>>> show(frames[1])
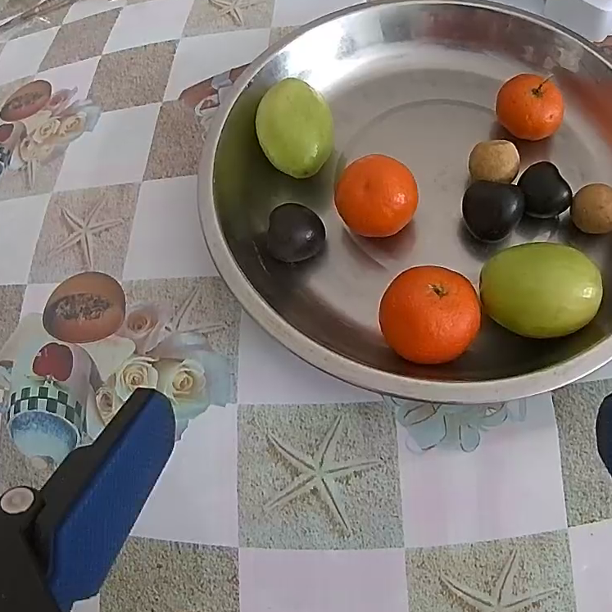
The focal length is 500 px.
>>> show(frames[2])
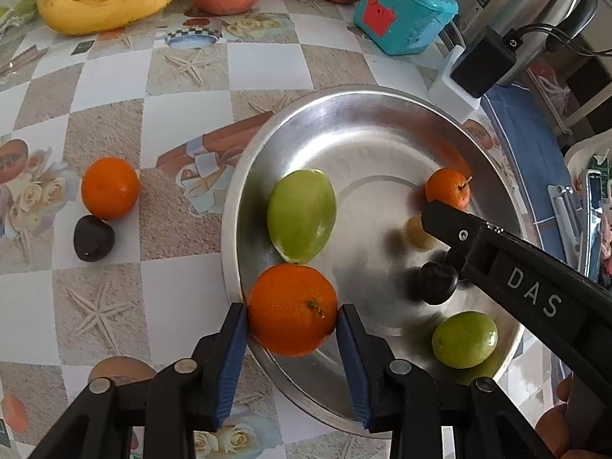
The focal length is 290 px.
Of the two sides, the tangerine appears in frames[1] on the right.
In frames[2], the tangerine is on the right.
